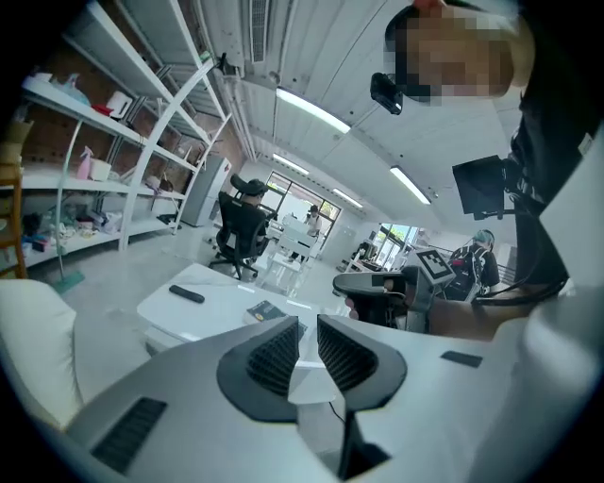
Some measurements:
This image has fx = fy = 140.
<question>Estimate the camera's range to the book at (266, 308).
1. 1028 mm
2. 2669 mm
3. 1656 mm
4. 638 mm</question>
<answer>4</answer>
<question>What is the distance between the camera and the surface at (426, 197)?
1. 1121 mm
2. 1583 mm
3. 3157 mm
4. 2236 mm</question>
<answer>4</answer>
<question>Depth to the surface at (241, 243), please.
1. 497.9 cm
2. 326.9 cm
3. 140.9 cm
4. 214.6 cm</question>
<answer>3</answer>
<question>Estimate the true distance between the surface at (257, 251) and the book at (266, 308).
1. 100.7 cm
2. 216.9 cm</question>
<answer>1</answer>
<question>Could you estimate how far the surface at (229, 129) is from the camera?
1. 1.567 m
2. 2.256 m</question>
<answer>2</answer>
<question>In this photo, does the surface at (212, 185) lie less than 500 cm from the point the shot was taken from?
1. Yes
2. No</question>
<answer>1</answer>
